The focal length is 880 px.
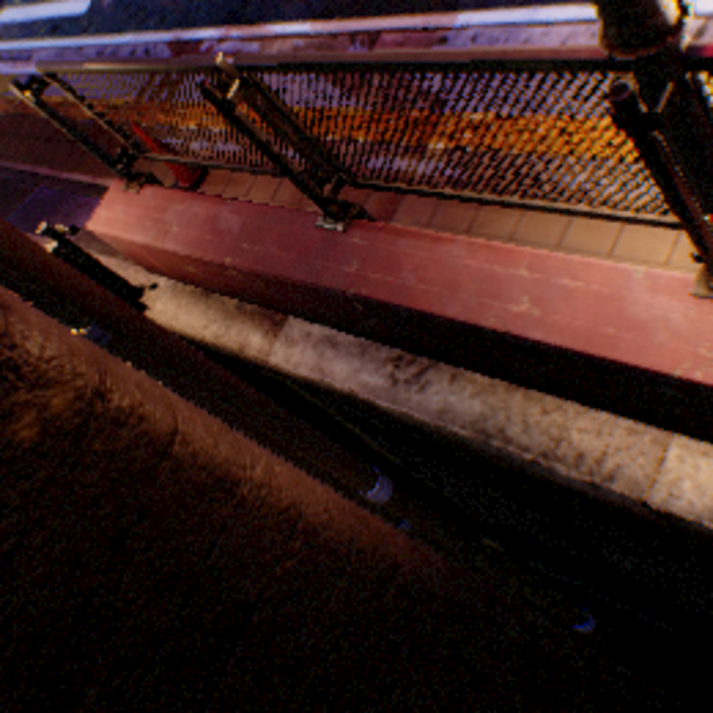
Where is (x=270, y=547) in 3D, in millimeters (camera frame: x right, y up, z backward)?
(-375, -758, -3669)

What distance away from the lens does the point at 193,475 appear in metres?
3.27

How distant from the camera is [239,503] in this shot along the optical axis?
3.48 meters

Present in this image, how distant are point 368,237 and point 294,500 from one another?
194 cm

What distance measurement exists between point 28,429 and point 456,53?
86.5 inches

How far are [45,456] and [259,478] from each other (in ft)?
3.30

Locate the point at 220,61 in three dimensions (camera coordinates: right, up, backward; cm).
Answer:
(-74, 160, -454)

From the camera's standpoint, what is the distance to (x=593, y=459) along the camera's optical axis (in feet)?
15.4

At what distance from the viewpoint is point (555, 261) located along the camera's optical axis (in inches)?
173

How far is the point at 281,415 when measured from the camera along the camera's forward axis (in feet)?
18.1

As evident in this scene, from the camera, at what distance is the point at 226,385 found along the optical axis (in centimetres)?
512

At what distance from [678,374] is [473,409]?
1553 mm

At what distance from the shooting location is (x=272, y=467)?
372cm

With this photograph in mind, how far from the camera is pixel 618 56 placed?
9.46ft

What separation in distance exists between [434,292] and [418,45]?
150 inches

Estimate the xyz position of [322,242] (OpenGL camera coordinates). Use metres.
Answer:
(-0.23, 0.72, -5.35)

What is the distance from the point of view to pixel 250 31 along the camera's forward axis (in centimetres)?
935
